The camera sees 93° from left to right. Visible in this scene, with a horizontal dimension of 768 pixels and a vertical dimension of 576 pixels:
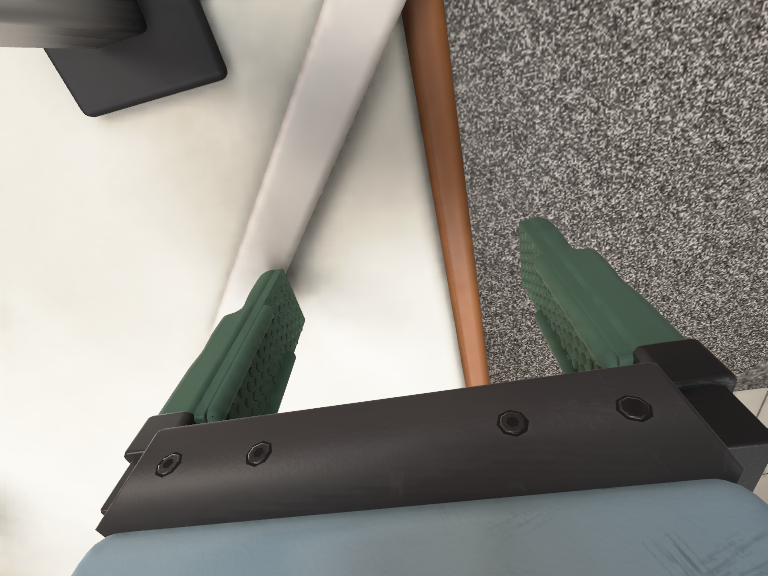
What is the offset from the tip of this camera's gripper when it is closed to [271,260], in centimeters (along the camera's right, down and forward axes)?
(-5.5, -0.6, 0.3)

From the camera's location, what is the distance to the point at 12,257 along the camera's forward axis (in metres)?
0.17

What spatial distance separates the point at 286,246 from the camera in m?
0.15

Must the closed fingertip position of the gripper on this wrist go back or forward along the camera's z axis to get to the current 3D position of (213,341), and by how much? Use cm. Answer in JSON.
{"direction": "back", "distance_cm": 3.7}

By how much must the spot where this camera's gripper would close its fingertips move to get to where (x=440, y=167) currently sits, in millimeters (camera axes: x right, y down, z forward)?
(14, -41, -12)

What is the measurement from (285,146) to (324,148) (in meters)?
0.01

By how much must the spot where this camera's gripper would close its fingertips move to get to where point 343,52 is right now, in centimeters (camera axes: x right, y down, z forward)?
(-2.0, -6.8, -3.8)

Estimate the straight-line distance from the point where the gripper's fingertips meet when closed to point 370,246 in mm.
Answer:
20

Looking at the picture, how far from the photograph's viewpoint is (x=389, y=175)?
0.14 metres

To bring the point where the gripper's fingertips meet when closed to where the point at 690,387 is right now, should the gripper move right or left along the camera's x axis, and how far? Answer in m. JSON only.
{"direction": "right", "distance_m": 0.048}

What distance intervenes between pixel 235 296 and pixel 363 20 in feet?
0.39

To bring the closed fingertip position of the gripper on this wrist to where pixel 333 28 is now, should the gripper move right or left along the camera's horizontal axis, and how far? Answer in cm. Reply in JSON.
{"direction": "left", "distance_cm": 2.3}

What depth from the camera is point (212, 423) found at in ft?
0.24

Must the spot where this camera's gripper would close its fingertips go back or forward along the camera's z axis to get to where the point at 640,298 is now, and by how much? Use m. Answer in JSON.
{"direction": "back", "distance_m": 0.065}

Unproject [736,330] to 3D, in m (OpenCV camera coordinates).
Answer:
(1.047, 0.126, 1.093)

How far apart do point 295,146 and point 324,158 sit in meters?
0.01

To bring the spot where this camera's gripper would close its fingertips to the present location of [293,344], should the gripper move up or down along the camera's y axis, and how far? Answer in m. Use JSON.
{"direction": "down", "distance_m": 0.028}

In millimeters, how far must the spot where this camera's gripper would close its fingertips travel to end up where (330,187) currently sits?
46

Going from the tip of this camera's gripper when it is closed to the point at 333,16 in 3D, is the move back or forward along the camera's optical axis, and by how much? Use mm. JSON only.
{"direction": "back", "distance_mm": 43}

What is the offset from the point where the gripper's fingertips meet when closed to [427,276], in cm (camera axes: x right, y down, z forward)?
(1.2, 0.0, 1.4)
